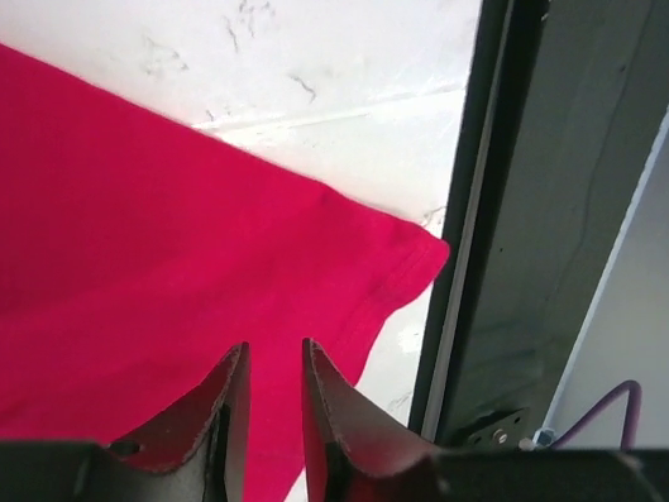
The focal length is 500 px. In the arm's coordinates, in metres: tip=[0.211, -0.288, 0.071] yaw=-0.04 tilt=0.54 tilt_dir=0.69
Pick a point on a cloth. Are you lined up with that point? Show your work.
Cloth: at (73, 251)
Going straight down, the gripper lands at: (218, 276)
Gap right in the picture ≈ -0.049 m
Gap up in the picture ≈ 0.023 m
Picture right, in the arm's axes = (cos(yaw), sin(yaw)) = (cos(-0.04), sin(-0.04)) = (0.999, -0.040)
Picture up, in the arm's axes = (-sin(yaw), cos(yaw)) = (0.040, 0.999)
Move = gap right × picture right + gap up × picture up = -0.049 × (0.999, -0.040) + 0.023 × (0.040, 0.999) = (-0.048, 0.025) m
New position = tip + move = (0.211, -0.288) + (-0.048, 0.025) = (0.163, -0.263) m
Length of the move = √((-0.048)² + 0.025²) = 0.054 m
Lined up (within 0.02 m)? 0.054 ≥ 0.02, so no
